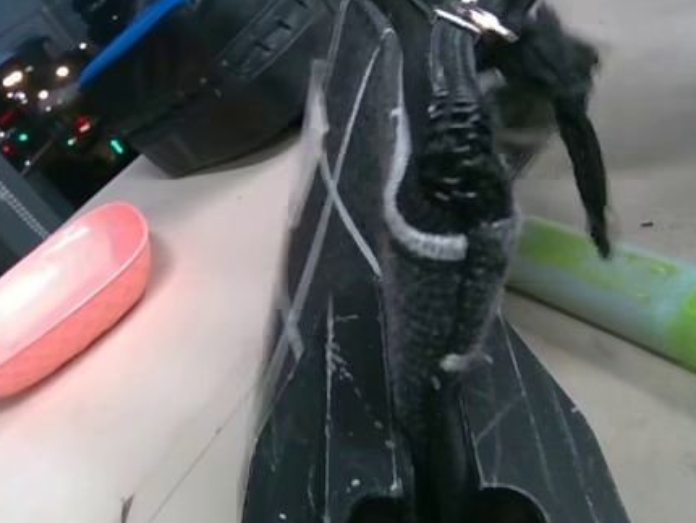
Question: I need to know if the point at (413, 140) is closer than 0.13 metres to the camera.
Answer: yes

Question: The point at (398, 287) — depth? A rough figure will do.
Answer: approx. 6 centimetres

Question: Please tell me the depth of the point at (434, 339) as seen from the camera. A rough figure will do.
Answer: approx. 6 centimetres

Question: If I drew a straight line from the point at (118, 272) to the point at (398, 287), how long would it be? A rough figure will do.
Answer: approx. 31 centimetres

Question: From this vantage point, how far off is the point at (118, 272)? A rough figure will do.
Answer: approx. 34 centimetres

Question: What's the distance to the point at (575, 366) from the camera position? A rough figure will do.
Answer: approx. 18 centimetres

